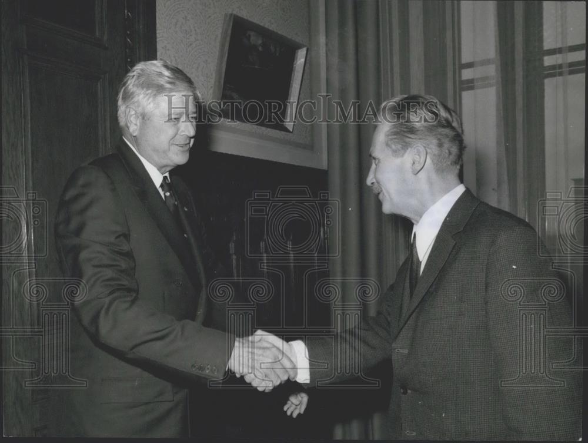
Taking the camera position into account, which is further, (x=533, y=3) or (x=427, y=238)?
(x=533, y=3)

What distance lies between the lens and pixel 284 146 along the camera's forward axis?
2.34 metres

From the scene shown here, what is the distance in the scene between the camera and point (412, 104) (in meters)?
1.44

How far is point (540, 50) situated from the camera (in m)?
2.31

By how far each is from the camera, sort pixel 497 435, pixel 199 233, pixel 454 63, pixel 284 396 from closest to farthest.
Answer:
1. pixel 497 435
2. pixel 199 233
3. pixel 284 396
4. pixel 454 63

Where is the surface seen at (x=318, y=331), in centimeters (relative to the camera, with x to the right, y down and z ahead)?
(12, 55, 254)

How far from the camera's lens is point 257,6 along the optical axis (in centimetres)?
217

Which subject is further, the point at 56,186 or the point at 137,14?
the point at 137,14

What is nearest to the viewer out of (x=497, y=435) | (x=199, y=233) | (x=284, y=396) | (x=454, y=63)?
(x=497, y=435)

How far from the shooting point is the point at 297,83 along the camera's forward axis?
96.0 inches

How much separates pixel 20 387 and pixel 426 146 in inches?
48.4

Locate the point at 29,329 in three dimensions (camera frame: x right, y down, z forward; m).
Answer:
(-0.66, 0.27, 1.28)

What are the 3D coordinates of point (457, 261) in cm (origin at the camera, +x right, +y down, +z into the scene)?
(41, 10, 129)

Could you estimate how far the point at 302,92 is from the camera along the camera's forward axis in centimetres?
252

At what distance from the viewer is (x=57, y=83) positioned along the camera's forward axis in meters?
1.33

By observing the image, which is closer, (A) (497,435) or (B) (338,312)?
(A) (497,435)

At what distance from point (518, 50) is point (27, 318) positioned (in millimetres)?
2253

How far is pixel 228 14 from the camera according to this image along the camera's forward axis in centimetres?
196

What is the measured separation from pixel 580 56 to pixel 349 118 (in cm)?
107

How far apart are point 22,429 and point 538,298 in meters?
1.27

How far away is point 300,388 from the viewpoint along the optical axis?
5.79 feet

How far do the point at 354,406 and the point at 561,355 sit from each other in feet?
5.11

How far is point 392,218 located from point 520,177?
2.08 feet
